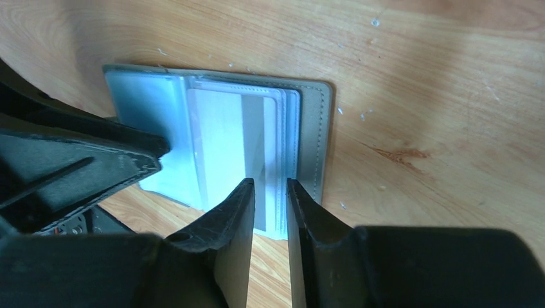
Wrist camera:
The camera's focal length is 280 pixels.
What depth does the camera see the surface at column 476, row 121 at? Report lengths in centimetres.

That's 10.8 centimetres.

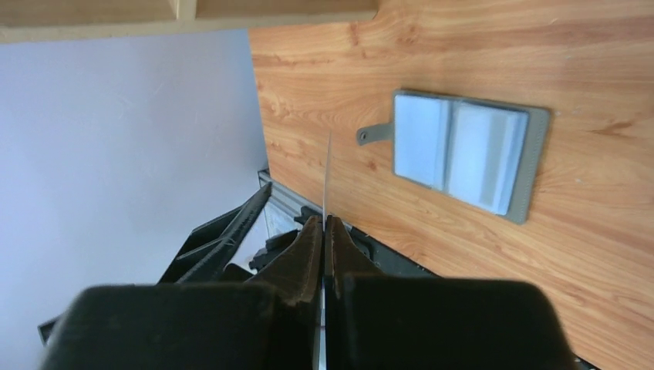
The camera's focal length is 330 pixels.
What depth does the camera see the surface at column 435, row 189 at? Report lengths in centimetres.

That's 35.7 centimetres.

